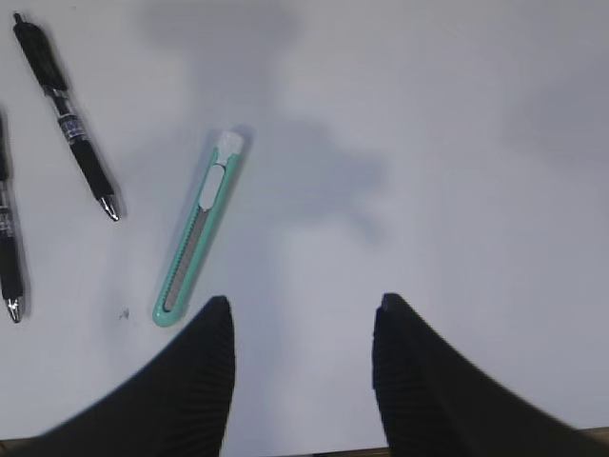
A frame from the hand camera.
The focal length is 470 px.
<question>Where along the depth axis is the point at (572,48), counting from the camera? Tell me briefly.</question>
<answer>Maybe 0.290 meters.</answer>
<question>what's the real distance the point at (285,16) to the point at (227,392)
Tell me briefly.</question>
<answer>0.252 meters or so.</answer>
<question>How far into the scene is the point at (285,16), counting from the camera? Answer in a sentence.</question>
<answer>The depth is 0.299 meters.</answer>
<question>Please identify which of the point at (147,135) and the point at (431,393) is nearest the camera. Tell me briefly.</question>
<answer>Looks like the point at (431,393).</answer>
